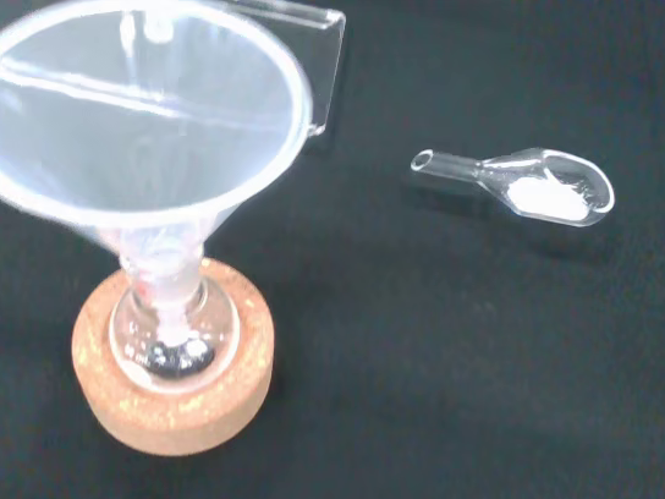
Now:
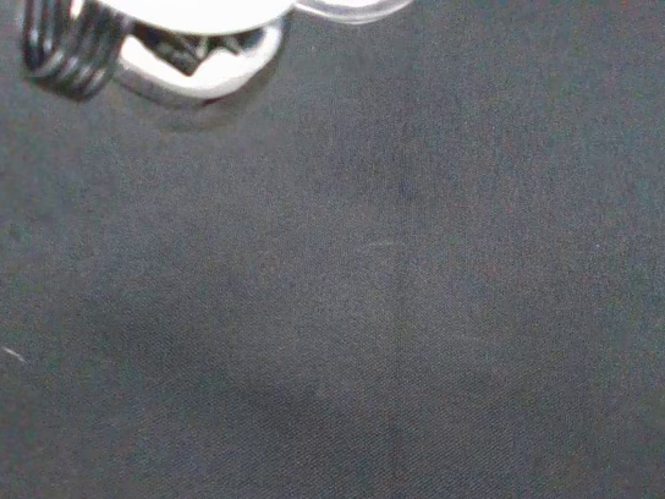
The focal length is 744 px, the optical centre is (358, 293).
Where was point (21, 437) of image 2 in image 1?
[502, 340]
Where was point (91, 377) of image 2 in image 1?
[527, 314]
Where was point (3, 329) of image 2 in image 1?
[482, 291]
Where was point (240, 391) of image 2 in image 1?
[602, 325]
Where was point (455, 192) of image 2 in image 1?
out of view
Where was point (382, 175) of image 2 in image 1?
[659, 214]
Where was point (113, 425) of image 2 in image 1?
[543, 337]
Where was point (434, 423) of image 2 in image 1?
out of view
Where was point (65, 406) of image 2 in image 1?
[519, 327]
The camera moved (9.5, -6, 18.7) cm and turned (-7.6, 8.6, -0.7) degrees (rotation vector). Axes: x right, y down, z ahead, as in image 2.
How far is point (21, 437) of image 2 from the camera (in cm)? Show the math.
Match in image 1: (502, 340)
Lens distortion: small
Without the rotation = (502, 340) rotated by (7.6, -8.6, 0.7) degrees = (388, 242)
Disparity in x = 388 − 21 = 367 px
Pixels from centre = 388 − 358 = 30 px
Depth = (focal length × move right − pixels from centre × move ahead) / disparity = (744 × 9.5 − 30 × 18.7) / 367 = (7068 − 561) / 367 = 6507 / 367 = 17.7 cm
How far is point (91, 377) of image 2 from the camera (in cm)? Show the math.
Match in image 1: (527, 314)
Lens distortion: small
Without the rotation = (527, 314) rotated by (7.6, -8.6, 0.7) degrees = (413, 217)
Disparity in x = 413 − 91 = 322 px
Pixels from centre = 413 − 358 = 55 px
Depth = (focal length × move right − pixels from centre × move ahead) / disparity = (744 × 9.5 − 55 × 18.7) / 322 = (7068 − 1028.5) / 322 = 6039.5 / 322 = 18.8 cm
